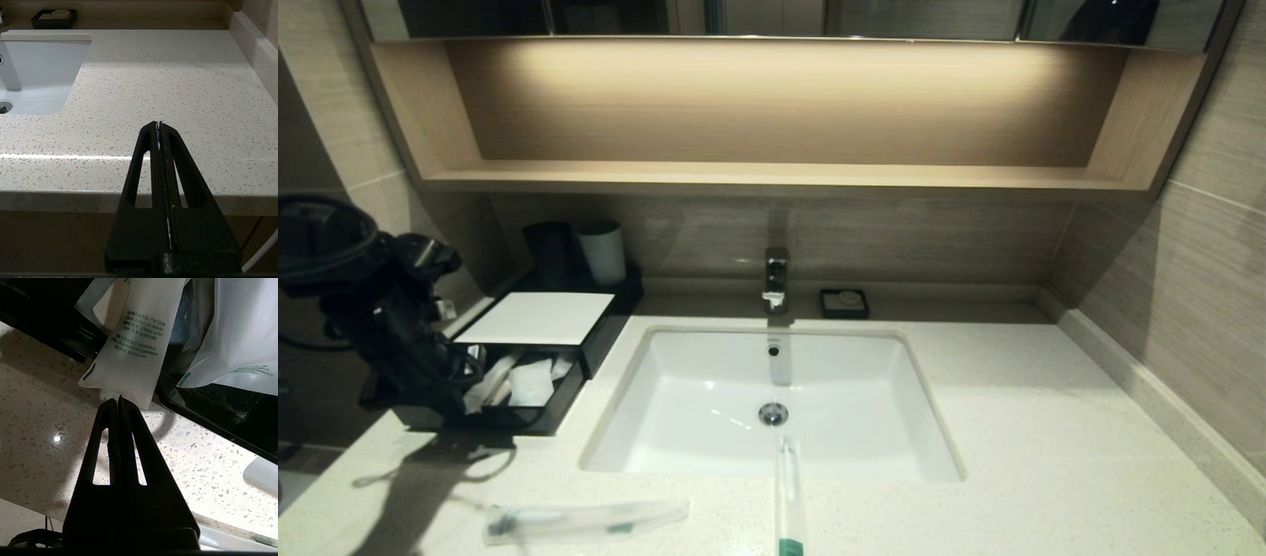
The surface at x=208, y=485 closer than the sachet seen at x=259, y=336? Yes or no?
no
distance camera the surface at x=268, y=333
4.9 inches
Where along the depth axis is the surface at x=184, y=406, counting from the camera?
5.3 inches
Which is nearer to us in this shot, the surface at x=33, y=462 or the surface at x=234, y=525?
the surface at x=33, y=462
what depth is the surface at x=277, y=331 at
5.0 inches
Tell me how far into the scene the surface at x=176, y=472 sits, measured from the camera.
8.9 inches
